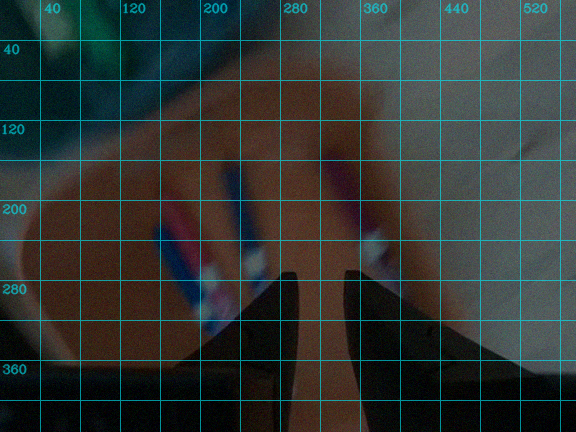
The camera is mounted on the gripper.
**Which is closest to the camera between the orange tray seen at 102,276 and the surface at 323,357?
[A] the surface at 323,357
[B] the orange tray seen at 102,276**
B

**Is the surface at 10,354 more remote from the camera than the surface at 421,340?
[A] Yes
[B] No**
A

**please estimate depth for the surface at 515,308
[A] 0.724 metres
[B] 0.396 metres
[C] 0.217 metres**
C

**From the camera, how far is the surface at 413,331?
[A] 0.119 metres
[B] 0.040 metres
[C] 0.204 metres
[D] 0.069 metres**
D

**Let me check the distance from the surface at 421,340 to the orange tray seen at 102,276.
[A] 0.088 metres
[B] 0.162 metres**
B

